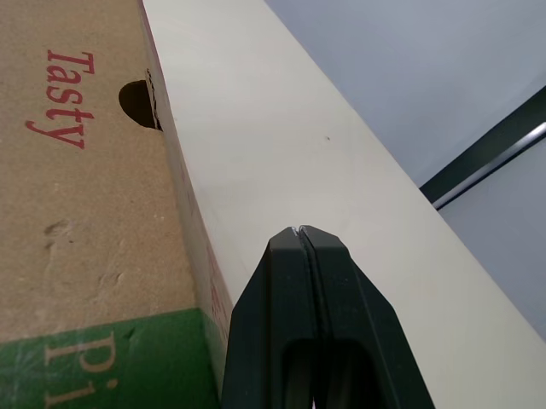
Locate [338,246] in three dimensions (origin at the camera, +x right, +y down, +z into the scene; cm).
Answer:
(1.5, 1.0, 7.5)

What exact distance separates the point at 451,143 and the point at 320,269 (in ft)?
2.56

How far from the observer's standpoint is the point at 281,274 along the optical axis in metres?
0.07

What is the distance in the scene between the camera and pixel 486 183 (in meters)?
0.71

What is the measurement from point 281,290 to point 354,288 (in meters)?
0.01

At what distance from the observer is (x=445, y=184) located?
74.9 cm

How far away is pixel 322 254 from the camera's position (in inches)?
2.85

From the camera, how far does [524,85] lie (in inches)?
24.28

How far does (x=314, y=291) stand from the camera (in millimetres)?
67

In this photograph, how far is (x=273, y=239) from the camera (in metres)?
0.07

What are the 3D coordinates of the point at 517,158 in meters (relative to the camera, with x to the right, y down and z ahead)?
(0.489, -0.090, 0.657)

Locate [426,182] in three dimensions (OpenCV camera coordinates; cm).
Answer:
(36.2, -4.9, 78.0)

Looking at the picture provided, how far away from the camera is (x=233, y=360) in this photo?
0.06m

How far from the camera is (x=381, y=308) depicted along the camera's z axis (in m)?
0.07
